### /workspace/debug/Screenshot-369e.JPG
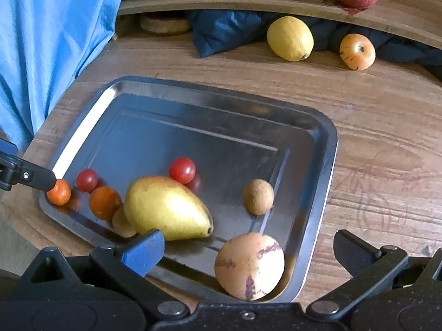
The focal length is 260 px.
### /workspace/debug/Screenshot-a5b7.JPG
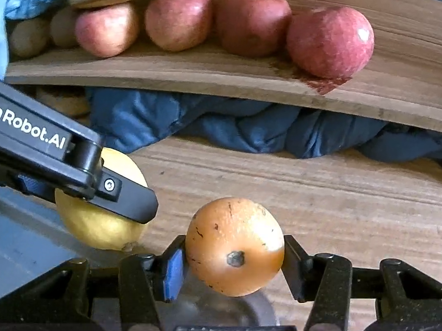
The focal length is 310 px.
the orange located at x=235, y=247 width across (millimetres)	41
